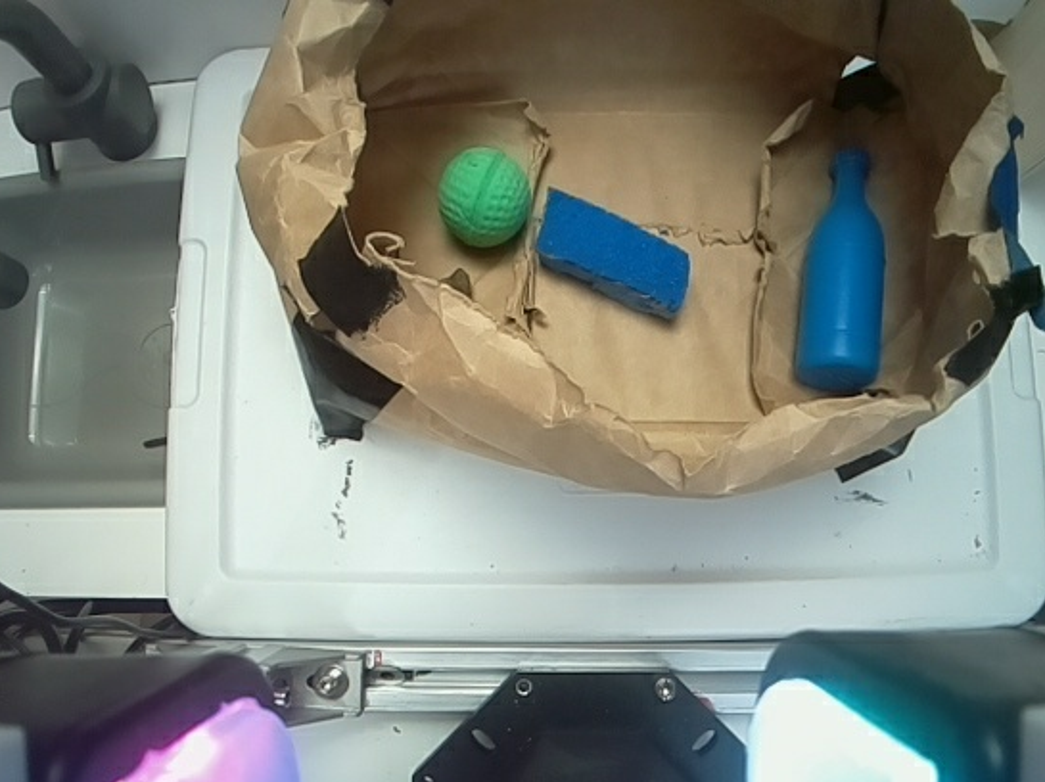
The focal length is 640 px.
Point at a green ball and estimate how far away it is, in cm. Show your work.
Location: (486, 196)
Opposite edges: (468, 243), (499, 150)
Size in pixels = √((499 − 468)² + (243 − 150)²) = 98 px
Physical size ≈ 3.9 cm
Depth = focal length × physical size ÷ size in pixels = 640 × 3.9 ÷ 98 = 25.5 cm
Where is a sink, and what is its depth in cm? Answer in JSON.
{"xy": [33, 365], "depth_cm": 32.6}
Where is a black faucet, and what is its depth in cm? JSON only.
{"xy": [33, 96], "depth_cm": 28.0}
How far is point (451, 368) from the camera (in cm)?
17.6
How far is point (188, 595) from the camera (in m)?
0.28
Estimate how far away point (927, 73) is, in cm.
21.4
